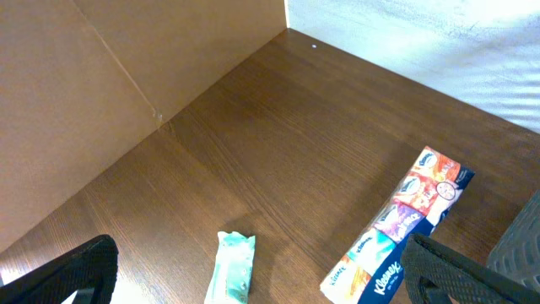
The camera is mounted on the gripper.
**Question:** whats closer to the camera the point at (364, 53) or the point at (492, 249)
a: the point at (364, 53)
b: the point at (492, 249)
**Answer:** b

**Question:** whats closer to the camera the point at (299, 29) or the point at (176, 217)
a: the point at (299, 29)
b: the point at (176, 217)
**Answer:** b

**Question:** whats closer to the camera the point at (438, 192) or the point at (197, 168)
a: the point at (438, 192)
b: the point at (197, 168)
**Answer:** a

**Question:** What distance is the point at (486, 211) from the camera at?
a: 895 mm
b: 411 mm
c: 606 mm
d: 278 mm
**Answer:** b

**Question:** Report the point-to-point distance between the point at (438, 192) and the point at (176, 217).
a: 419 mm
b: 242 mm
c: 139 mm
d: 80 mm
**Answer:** a

